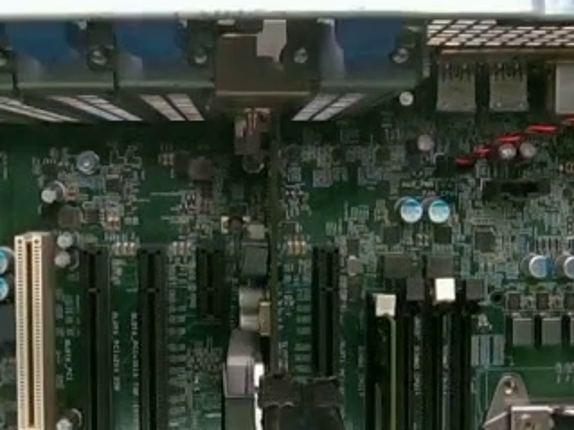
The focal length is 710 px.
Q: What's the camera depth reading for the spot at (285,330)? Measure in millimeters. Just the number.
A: 254
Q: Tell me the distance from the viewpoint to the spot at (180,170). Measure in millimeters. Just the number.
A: 249
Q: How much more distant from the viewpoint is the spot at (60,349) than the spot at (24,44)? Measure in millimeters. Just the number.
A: 119
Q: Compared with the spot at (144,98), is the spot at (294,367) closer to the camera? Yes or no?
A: no
